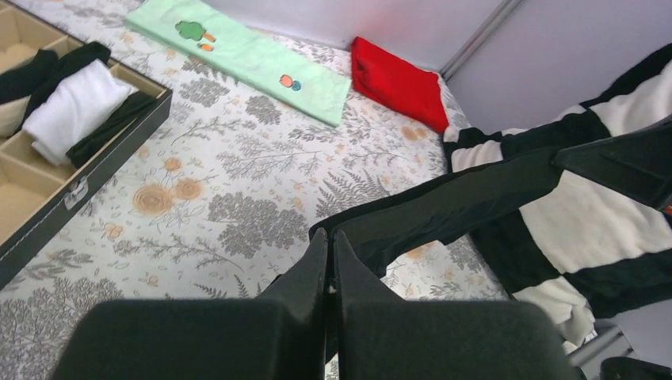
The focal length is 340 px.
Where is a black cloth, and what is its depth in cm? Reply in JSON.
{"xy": [21, 79], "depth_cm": 31.7}
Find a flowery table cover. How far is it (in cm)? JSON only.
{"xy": [189, 229], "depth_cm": 38.5}
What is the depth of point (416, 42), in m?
0.851
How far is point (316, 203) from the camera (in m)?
0.492
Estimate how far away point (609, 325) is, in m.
0.691
